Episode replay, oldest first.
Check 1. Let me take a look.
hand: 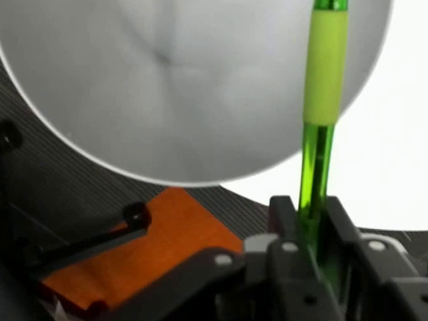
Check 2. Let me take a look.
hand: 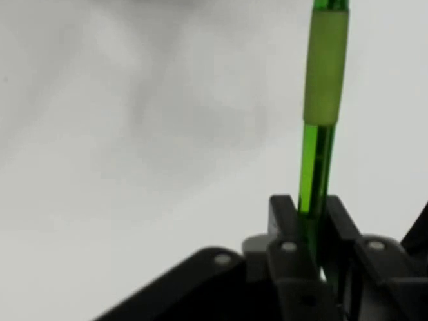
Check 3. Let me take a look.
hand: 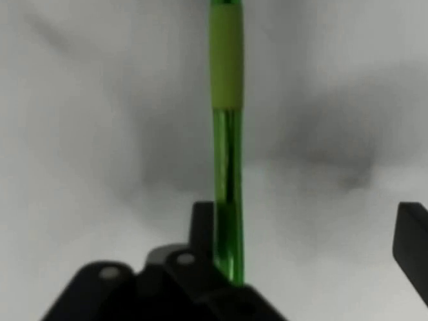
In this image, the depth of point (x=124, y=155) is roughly 19.1 cm.
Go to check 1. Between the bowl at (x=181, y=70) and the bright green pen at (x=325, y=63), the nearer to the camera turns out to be the bright green pen.
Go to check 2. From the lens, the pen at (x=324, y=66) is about 13.0 cm away.
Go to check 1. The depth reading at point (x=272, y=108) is 25.7 cm.
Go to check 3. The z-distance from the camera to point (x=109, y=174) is 19.4 cm.
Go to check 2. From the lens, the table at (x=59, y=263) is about 37.0 cm away.
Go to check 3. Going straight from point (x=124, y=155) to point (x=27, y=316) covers 9.4 cm.
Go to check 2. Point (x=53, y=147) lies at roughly 32.0 cm from the camera.
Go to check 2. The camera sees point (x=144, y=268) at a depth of 38.3 cm.
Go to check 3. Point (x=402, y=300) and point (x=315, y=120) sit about 10.1 cm from each other.
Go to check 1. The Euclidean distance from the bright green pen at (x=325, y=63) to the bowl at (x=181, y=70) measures 15.0 cm.
